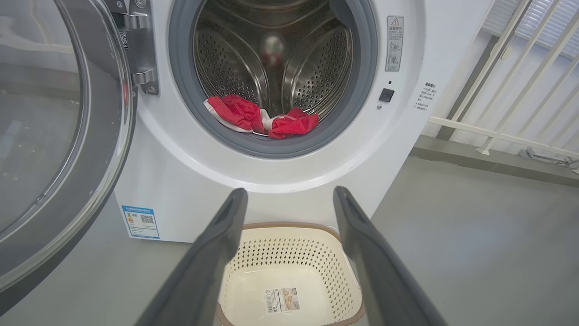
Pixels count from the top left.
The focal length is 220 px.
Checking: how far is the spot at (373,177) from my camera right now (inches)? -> 18.3 inches
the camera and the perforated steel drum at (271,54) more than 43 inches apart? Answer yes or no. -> no
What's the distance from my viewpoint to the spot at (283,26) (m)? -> 0.566 metres
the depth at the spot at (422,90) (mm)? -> 365 millimetres
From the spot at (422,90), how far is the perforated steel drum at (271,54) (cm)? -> 41.5 centimetres
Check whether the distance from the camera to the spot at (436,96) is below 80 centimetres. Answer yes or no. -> yes
